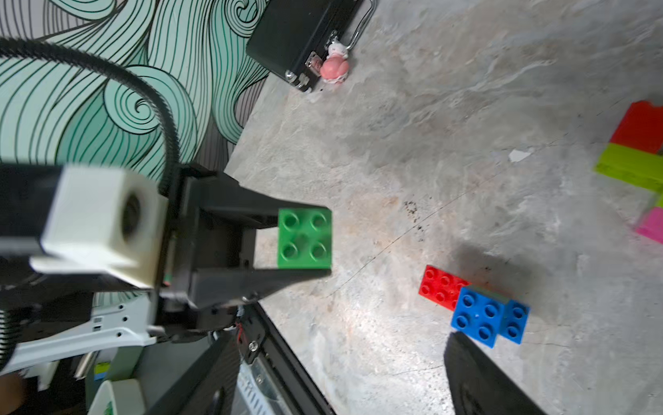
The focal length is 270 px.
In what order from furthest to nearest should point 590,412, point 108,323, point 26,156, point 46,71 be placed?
point 26,156 → point 46,71 → point 108,323 → point 590,412

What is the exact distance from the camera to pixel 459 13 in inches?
15.39

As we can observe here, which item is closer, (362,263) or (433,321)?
(433,321)

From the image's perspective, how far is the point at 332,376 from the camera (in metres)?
0.398

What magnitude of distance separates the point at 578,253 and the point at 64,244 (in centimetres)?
38.9

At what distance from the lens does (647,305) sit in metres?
0.240

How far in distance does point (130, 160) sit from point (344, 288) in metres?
0.533

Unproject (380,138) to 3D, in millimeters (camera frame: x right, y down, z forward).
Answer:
(80, -103, 426)

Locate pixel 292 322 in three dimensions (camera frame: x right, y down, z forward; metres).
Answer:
(-0.063, 0.175, 0.456)

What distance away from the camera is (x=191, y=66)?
57.6 centimetres

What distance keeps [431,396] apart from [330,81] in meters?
0.474

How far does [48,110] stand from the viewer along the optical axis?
1.565 ft

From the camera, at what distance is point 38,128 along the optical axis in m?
0.480

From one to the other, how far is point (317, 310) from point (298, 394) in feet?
0.382

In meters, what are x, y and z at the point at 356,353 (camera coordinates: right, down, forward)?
(0.035, 0.188, 0.383)

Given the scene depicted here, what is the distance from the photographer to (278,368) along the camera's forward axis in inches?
17.89

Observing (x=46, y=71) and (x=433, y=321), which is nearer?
(x=433, y=321)

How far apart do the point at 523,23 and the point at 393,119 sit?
0.198m

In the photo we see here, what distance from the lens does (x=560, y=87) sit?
304mm

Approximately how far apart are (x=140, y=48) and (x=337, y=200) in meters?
0.473

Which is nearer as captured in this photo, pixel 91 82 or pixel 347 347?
pixel 347 347

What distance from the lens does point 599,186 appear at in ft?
0.887

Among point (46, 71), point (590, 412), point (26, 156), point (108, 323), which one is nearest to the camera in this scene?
point (590, 412)
